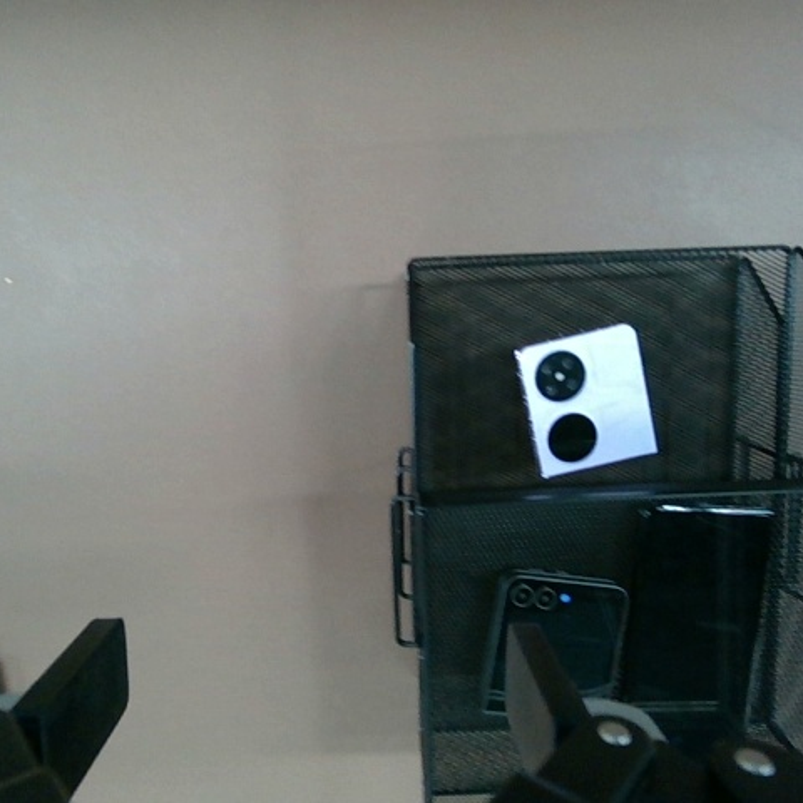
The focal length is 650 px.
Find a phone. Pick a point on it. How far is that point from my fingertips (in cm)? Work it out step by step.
Where the fingertips would meet: pixel (322, 639), depth ~ 16.4 cm
Phone: pixel (701, 556), depth ~ 35.6 cm
Forward = object depth - fingertip depth = 35.6 - 16.4 = 19.2 cm
Right of the fingertips ~ 19.7 cm
Down from the fingertips ~ 2.4 cm
Distance = sqrt(forward**2 + right**2 + down**2) = sqrt(19.2**2 + 19.7**2 + 2.4**2) = 27.6 cm
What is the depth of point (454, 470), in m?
0.49
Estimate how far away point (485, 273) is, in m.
0.47
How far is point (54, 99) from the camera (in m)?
0.47
